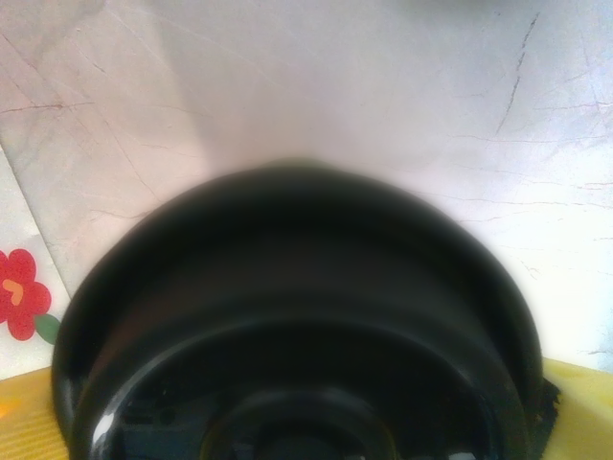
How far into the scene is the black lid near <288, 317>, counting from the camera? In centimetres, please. 4.7 centimetres.
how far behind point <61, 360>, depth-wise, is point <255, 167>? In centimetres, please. 9.9 centimetres.
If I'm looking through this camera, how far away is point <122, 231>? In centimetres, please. 17.1 centimetres.
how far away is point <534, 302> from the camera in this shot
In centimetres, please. 18.7 centimetres.
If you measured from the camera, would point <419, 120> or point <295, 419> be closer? Point <295, 419>.
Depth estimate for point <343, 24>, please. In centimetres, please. 14.4 centimetres.
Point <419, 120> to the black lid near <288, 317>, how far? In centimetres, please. 13.3 centimetres.
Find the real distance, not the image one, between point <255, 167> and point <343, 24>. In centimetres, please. 6.6 centimetres.
